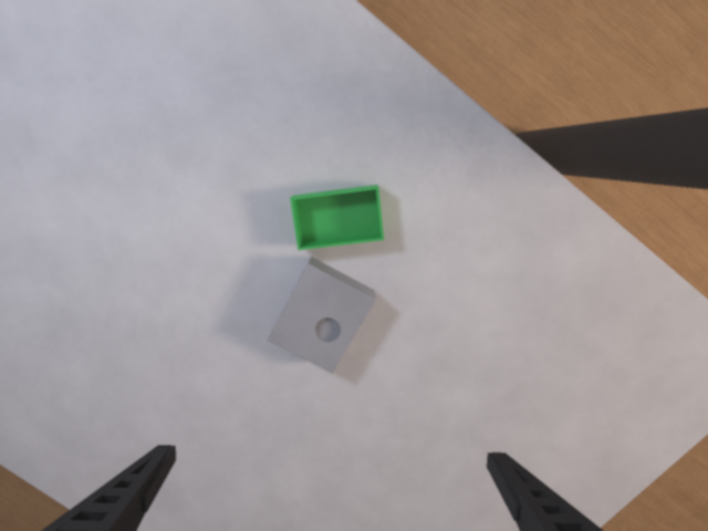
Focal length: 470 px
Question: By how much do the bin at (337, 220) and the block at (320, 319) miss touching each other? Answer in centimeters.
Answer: ~1.3 cm

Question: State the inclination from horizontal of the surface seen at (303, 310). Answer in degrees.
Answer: ~0°

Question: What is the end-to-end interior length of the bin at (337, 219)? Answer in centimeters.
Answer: ~8.0 cm

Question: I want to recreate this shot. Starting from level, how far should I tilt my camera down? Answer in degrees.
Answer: ~77°

